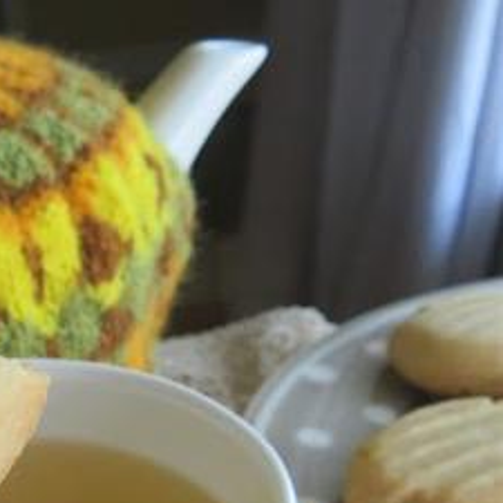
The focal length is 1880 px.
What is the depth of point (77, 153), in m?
0.348
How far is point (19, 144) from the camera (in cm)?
34.0
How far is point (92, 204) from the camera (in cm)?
34.6
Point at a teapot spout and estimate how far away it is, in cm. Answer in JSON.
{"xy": [197, 92], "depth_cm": 40.3}
